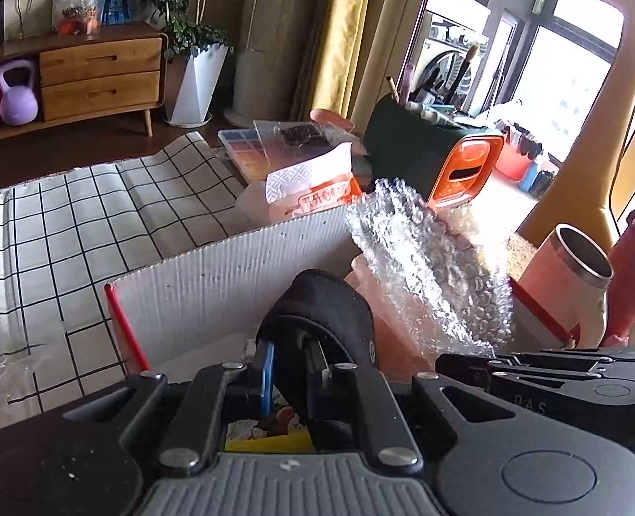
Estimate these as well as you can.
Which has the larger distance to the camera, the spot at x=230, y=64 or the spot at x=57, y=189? Looks like the spot at x=230, y=64.
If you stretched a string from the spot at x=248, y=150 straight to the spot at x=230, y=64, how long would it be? Around 145.5 centimetres.
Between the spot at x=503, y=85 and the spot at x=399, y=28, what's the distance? Roughly 145.0 centimetres.
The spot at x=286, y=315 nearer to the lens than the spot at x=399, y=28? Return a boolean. true
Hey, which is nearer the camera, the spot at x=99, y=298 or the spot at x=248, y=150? The closer one is the spot at x=99, y=298.
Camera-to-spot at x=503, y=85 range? Approximately 233.4 centimetres.
